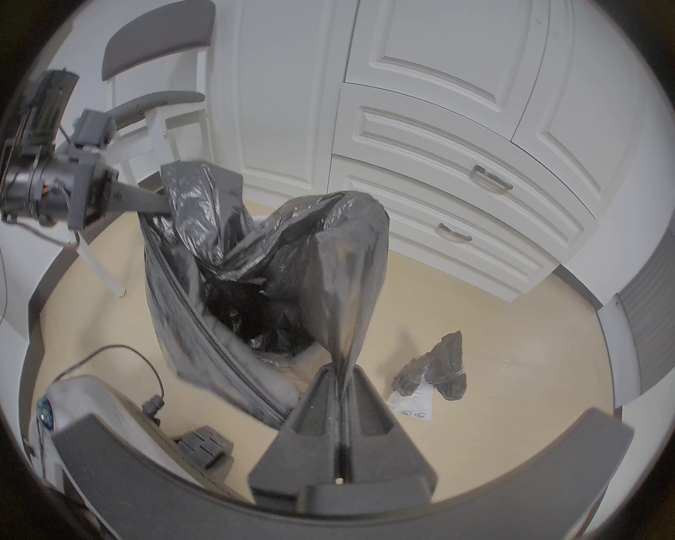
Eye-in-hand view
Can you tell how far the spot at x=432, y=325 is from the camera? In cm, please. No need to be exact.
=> 46
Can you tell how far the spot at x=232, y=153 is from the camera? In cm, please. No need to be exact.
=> 53
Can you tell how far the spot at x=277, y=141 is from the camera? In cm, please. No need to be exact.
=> 46
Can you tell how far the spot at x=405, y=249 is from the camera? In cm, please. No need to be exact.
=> 59
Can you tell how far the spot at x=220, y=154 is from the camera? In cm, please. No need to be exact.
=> 55
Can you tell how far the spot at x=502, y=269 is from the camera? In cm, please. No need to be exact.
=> 47
